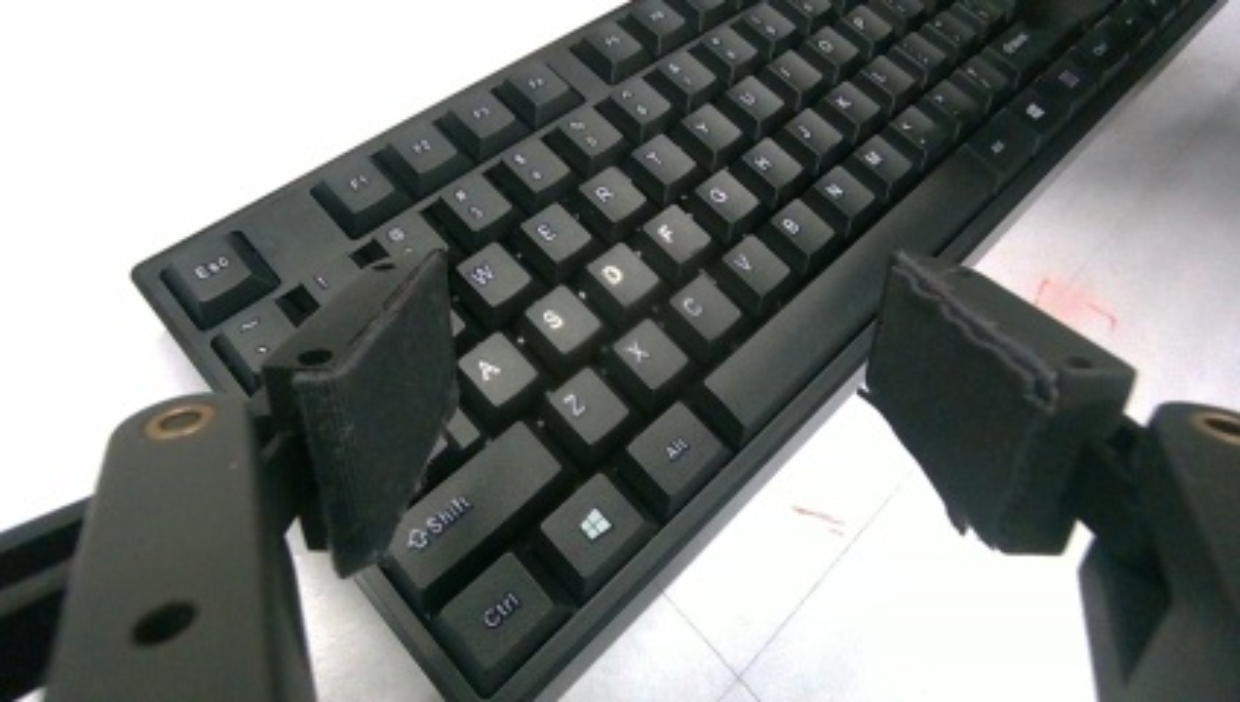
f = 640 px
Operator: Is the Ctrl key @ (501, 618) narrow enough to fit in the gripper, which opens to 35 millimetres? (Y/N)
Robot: Y
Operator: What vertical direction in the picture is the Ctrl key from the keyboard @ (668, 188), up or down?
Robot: down
